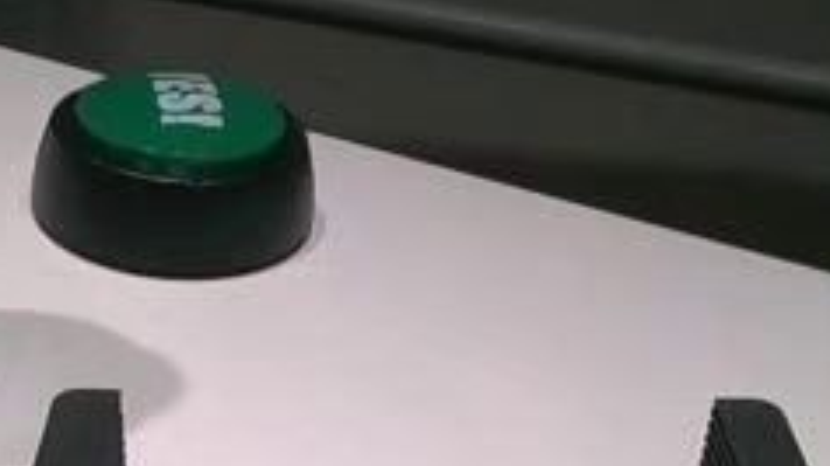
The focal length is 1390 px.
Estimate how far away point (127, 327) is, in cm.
37.5
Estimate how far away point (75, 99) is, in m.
0.42
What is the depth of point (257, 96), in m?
0.43
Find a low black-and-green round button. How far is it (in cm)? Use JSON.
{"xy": [169, 176], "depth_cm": 39.3}
